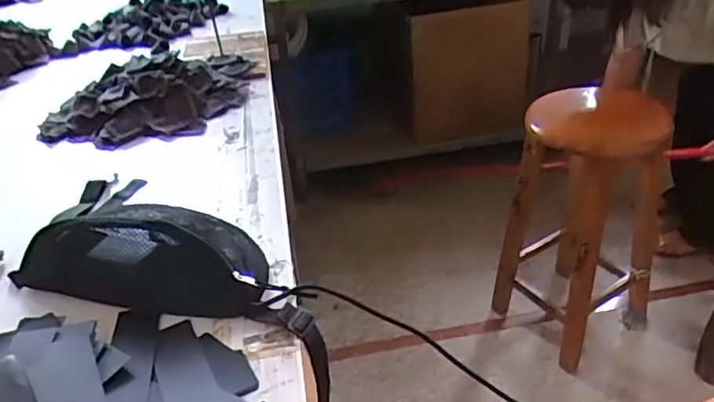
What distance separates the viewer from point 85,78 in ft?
3.66

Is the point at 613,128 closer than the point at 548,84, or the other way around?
the point at 613,128

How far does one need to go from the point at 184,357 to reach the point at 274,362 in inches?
3.33

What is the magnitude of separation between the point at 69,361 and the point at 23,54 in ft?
3.34

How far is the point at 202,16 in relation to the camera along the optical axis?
140.5 centimetres

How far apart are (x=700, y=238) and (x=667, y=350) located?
0.42 m

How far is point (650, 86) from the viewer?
152.9 cm

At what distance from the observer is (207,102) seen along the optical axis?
1017 millimetres

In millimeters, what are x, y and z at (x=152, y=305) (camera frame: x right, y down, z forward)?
(-217, 111, 607)

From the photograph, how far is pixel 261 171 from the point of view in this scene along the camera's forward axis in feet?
2.71

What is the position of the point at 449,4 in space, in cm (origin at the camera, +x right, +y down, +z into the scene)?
(25.4, -54.2, 157.2)

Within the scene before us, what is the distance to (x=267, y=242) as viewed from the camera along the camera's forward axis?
695 millimetres

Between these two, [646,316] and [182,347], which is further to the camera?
[646,316]

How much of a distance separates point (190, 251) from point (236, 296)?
7.0 cm

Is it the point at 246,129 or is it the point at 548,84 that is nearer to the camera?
the point at 246,129

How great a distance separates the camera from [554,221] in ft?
5.14

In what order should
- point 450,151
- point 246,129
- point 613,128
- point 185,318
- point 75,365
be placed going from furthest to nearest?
point 450,151
point 613,128
point 246,129
point 185,318
point 75,365

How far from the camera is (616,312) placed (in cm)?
149.2

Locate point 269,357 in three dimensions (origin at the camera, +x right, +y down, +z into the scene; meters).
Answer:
(-0.083, 0.149, 0.542)

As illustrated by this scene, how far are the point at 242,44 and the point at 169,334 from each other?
845 millimetres

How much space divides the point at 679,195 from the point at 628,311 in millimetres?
447

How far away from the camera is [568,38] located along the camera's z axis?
2121 millimetres

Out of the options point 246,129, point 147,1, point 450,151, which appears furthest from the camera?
point 450,151
